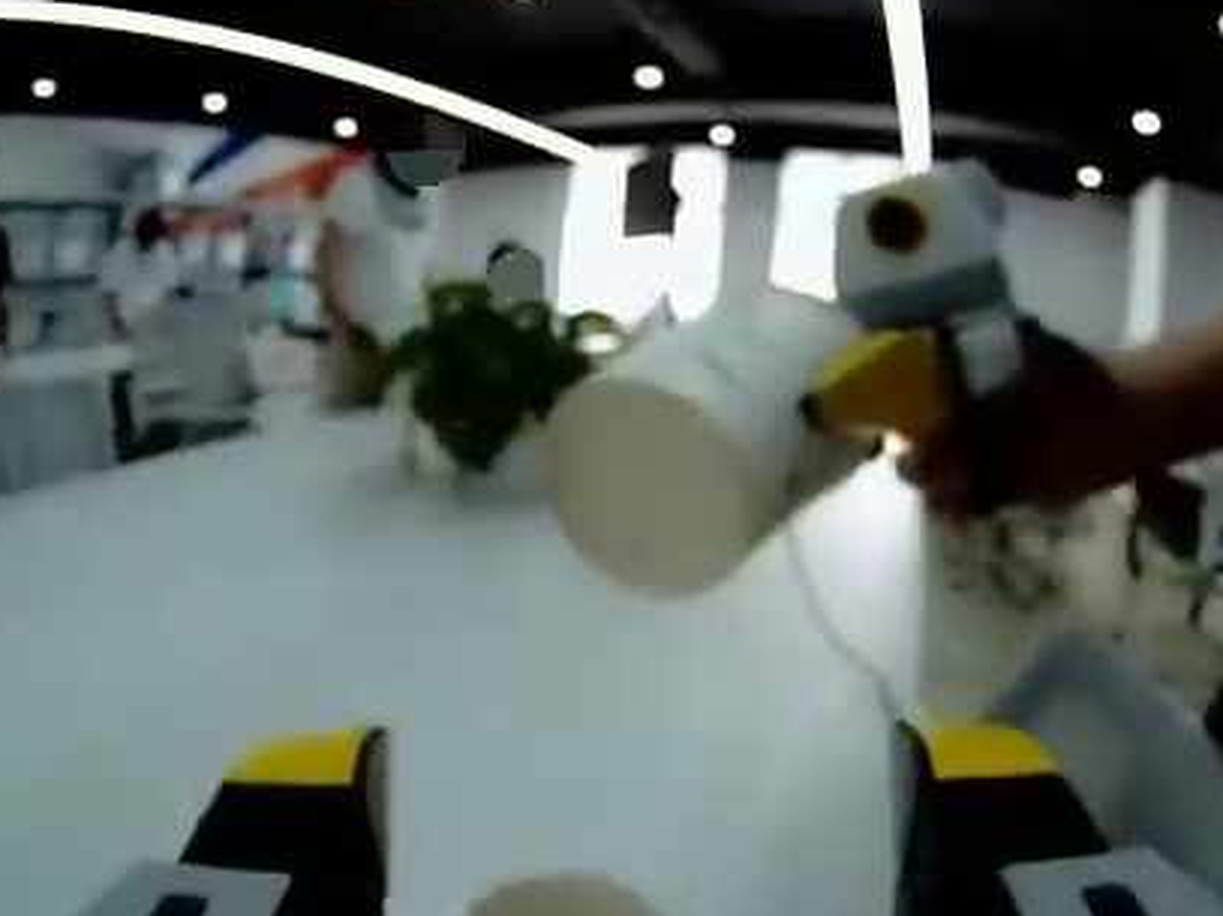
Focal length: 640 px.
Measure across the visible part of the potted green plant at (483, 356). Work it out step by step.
Real size ≈ 24.3 cm
Edges: (418, 422), (540, 301)
Size in the image = √((540 − 418)² + (422 − 301)²) = 172 px
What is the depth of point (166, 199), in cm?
376.0
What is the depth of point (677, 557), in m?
0.144
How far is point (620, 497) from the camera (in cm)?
14.6
